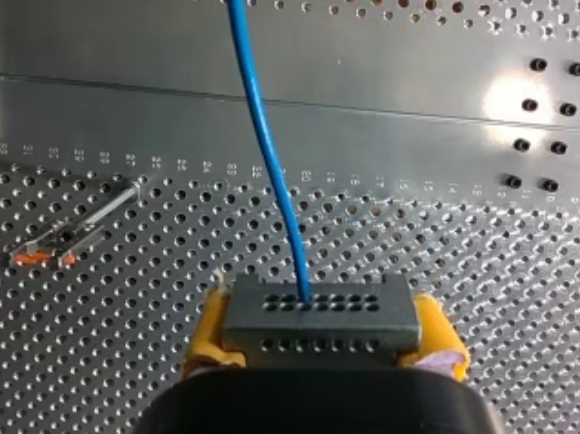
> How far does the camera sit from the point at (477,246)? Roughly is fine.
45 centimeters
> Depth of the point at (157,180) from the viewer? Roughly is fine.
45 centimeters
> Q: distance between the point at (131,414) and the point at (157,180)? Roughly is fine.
22 centimeters
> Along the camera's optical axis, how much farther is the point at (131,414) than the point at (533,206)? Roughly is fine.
7 centimeters
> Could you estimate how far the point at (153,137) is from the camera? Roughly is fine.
44 centimeters
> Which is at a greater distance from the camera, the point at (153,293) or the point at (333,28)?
the point at (153,293)
